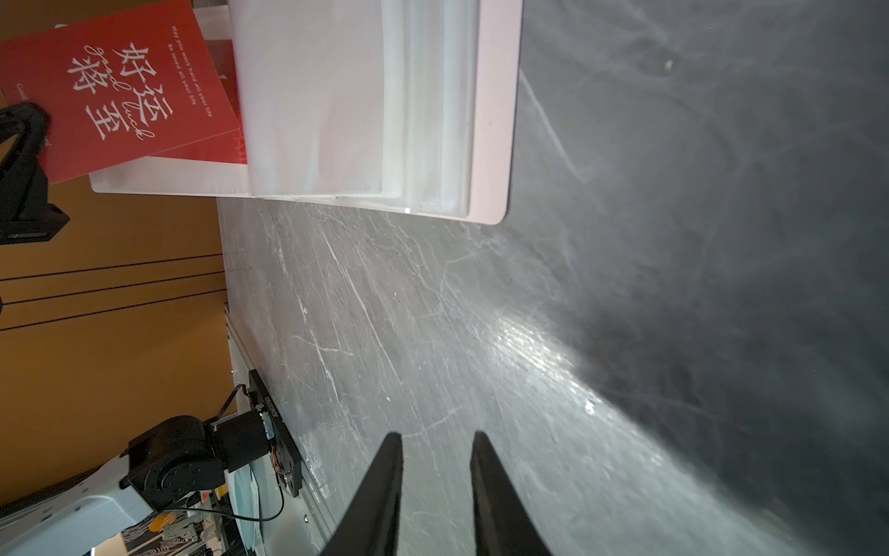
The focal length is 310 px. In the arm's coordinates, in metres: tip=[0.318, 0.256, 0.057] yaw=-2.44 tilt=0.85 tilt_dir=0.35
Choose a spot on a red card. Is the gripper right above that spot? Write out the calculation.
Red card: at (122, 78)
Going straight down, the gripper lands at: (520, 390)
Gap right in the picture ≈ -0.287 m
Gap up in the picture ≈ 0.153 m
Picture right, in the arm's axes = (cos(yaw), sin(yaw)) = (cos(-2.44), sin(-2.44)) = (-0.764, -0.645)
Picture up, in the arm's axes = (-sin(yaw), cos(yaw)) = (0.645, -0.764)
Move = gap right × picture right + gap up × picture up = -0.287 × (-0.764, -0.645) + 0.153 × (0.645, -0.764) = (0.318, 0.068) m
Goal = tip + move = (0.318, 0.256) + (0.318, 0.068) = (0.636, 0.324) m
Length of the move = √(0.318² + 0.068²) = 0.325 m
Lined up (within 0.02 m)? 0.325 ≥ 0.02, so no
